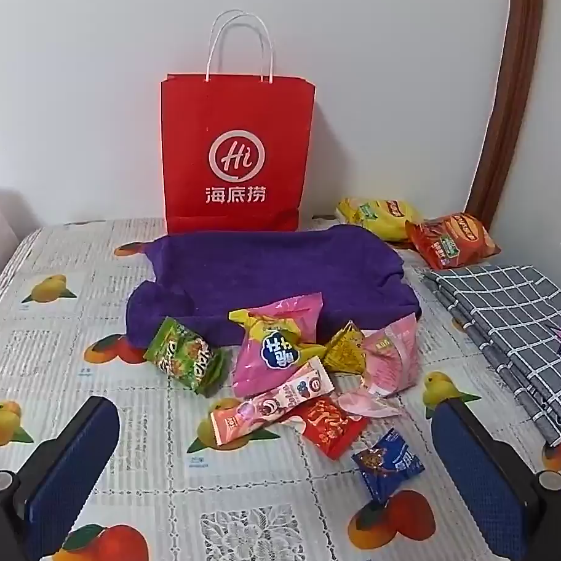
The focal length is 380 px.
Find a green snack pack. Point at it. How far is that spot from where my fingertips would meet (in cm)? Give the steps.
Where the fingertips would meet: at (273, 390), depth: about 13.1 cm
Green snack pack: at (178, 349), depth: about 37.1 cm
Ahead = object depth - fingertip depth = 37.1 - 13.1 = 24.0 cm
Right of the fingertips: about -9.7 cm
Down from the fingertips: about 2.3 cm
Straight-line distance = sqrt(ahead^2 + right^2 + down^2) = sqrt(24.0^2 + (-9.7)^2 + 2.3^2) = 26.0 cm
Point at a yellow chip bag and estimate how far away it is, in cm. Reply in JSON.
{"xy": [379, 216], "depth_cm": 67.5}
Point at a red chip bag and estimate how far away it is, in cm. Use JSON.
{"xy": [451, 241], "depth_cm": 62.1}
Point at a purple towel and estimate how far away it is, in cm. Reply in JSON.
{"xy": [208, 274], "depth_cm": 54.4}
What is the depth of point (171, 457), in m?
0.309
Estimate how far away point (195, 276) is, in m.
0.534
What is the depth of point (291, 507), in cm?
28.0
